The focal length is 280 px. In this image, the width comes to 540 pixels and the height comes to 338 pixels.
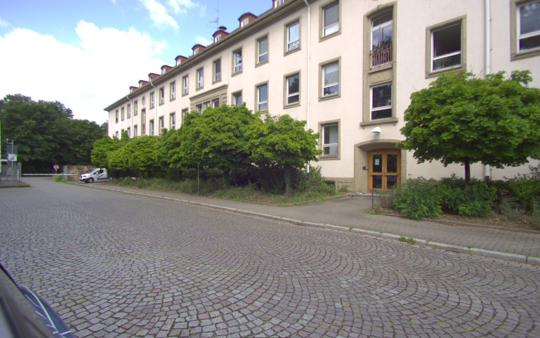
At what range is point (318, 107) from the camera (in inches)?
663

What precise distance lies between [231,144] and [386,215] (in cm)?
794

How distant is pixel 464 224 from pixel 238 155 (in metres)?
9.97

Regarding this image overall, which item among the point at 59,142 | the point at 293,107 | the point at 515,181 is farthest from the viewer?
the point at 59,142

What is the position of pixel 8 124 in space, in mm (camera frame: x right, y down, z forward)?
(-63079, -10251, 68762)

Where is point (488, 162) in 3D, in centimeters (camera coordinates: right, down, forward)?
(742, -20, 933)

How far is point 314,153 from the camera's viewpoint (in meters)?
13.1

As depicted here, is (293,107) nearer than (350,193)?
No

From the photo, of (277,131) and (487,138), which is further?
(277,131)

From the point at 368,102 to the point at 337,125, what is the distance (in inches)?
96.2

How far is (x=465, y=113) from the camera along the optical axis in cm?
750

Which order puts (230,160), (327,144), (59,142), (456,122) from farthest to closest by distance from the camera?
(59,142) → (327,144) → (230,160) → (456,122)

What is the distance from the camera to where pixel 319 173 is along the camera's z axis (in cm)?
1676

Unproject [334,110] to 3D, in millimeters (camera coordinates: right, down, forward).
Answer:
(3919, -3192, 16063)

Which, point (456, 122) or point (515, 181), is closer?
point (456, 122)

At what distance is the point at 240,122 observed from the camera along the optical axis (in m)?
15.0

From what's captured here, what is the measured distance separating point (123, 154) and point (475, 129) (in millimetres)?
24696

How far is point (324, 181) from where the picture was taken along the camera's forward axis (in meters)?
16.3

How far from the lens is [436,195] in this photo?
28.1ft

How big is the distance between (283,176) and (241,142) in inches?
112

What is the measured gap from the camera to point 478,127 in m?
7.25

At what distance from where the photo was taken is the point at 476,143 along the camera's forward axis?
7.75 m

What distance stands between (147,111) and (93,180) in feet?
35.4
